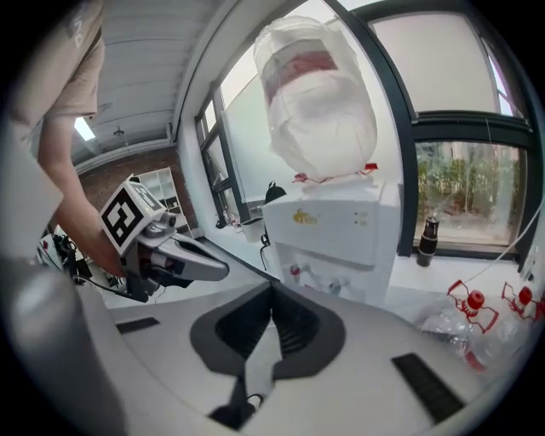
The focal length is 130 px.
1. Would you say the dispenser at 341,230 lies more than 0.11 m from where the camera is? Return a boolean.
True
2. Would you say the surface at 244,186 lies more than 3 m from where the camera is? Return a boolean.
False
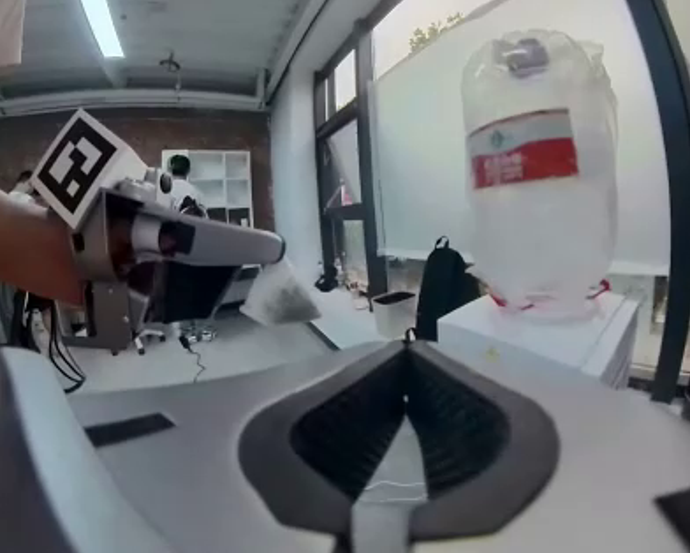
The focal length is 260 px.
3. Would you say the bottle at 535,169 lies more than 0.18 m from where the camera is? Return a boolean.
True
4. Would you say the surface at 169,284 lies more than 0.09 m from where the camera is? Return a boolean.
True
